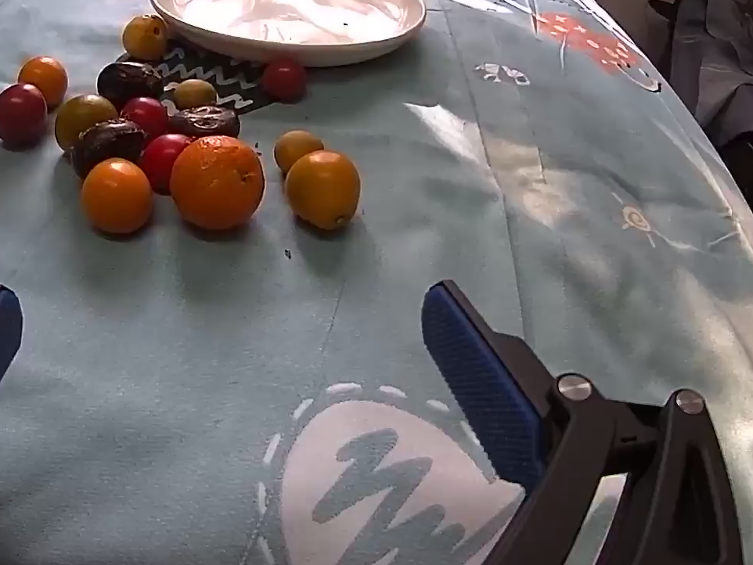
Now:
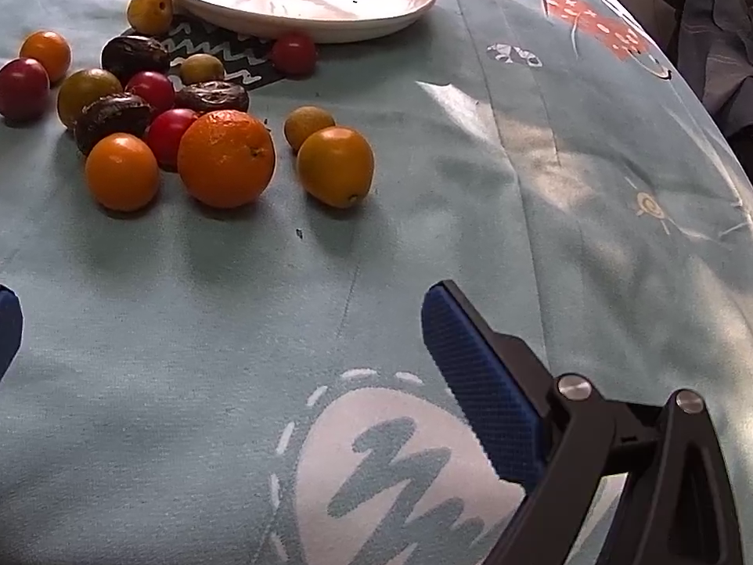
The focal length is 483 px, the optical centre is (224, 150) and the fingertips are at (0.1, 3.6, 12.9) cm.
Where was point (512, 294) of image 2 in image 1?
[494, 307]
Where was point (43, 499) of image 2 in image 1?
[39, 507]
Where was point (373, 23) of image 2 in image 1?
[363, 47]
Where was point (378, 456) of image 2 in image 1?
[360, 465]
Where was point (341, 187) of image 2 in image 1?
[328, 209]
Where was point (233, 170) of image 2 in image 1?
[223, 193]
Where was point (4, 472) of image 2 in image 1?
[1, 481]
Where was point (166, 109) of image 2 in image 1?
[159, 134]
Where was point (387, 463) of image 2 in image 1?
[369, 472]
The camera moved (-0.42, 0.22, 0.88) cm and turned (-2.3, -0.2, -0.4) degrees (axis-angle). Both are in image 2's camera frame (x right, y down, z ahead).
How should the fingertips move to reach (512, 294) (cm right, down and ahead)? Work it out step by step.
Same point in image 1: (494, 307)
Lens distortion: too large to triangulate
Depth by eye ≈ 17.7 cm
Right of the camera ≈ 12.6 cm
Down from the camera ≈ 6.3 cm
Offset = (right, down, depth) − fingertips = (12.6, 6.3, 17.7) − (0.1, 3.6, 12.9) = (12.5, 2.7, 4.8) cm
Would closing now pinch that exact spot? no
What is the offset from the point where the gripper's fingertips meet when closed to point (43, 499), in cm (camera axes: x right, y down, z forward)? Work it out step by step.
Same point in image 1: (39, 507)
Lens distortion: too large to triangulate
Depth by eye ≈ 11.4 cm
Right of the camera ≈ -5.7 cm
Down from the camera ≈ 11.0 cm
Offset = (right, down, depth) − fingertips = (-5.7, 11.0, 11.4) − (0.1, 3.6, 12.9) = (-5.8, 7.4, -1.5) cm
Would closing now pinch that exact spot? no
